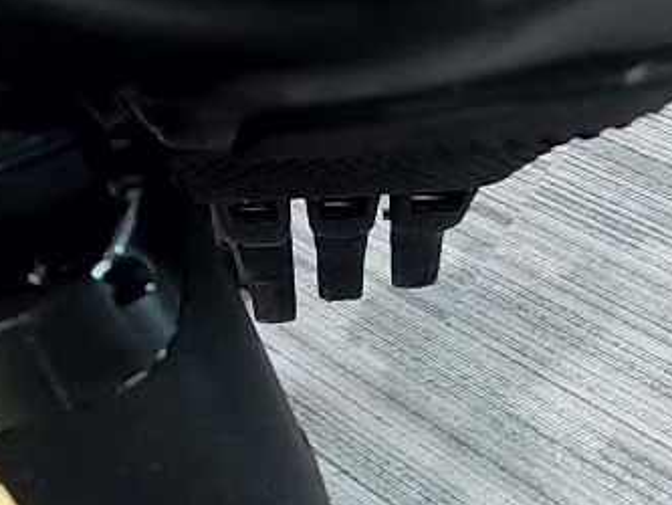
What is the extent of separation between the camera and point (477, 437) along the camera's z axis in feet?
1.91

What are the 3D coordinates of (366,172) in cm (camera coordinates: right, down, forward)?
(0.3, -0.9, 7.2)

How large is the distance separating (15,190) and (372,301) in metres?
0.59

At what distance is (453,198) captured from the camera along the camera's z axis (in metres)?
0.11

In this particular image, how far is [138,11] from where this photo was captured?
45 millimetres

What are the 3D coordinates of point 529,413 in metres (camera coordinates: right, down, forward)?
(0.184, 0.154, 0.587)

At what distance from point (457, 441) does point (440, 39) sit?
1.900ft

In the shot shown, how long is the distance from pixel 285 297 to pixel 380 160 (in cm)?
9.6

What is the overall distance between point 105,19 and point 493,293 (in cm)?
61.3

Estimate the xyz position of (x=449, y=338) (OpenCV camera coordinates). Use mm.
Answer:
(113, 87, 620)

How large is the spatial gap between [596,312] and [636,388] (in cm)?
8.0

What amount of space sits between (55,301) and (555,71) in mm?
46

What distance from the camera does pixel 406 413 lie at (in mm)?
597

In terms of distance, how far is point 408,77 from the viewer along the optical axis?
51mm

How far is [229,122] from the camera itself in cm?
5.5

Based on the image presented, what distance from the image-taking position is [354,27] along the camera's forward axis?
1.89 inches

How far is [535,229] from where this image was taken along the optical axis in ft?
2.14

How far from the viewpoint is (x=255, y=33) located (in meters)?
0.05
